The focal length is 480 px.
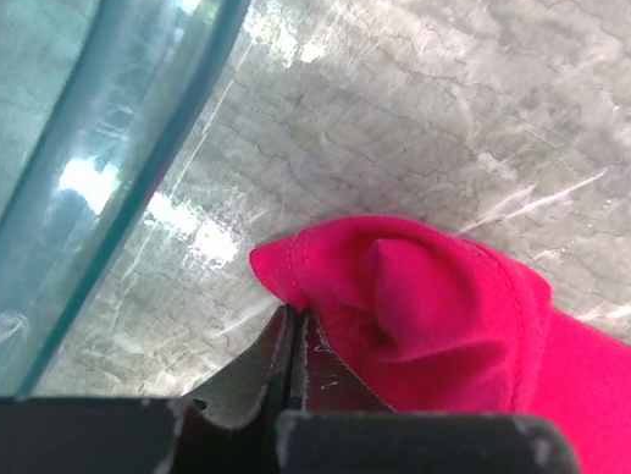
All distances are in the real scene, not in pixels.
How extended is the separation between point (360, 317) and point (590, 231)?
3.04 inches

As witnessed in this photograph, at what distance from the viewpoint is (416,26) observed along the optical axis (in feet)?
0.44

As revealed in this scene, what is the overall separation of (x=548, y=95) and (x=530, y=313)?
6.4 cm

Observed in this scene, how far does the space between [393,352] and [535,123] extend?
8.0 centimetres

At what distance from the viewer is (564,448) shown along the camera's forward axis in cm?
3.1

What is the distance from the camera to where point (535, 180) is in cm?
14.5

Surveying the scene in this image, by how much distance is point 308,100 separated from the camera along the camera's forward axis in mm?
138

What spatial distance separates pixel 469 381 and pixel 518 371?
0.64 inches

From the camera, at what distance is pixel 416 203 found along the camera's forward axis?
0.15 meters

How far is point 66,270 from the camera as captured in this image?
150mm

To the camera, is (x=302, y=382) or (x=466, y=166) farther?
(x=466, y=166)

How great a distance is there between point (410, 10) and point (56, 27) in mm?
97

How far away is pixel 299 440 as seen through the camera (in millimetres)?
32

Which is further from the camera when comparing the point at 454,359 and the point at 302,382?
the point at 454,359

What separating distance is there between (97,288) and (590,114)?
0.524 ft

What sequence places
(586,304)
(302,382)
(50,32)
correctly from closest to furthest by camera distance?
(302,382) < (50,32) < (586,304)

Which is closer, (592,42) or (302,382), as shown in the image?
(302,382)

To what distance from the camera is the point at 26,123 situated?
13.8 centimetres

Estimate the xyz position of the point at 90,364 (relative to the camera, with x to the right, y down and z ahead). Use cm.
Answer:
(-7.6, 4.3, 15.9)

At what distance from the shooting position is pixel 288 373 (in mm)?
95

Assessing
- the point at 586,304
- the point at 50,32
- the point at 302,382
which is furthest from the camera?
the point at 586,304

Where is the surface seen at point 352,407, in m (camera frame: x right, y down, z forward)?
(0.006, 0.028, 0.076)

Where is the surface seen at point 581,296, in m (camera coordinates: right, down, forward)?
(0.088, 0.020, 0.155)
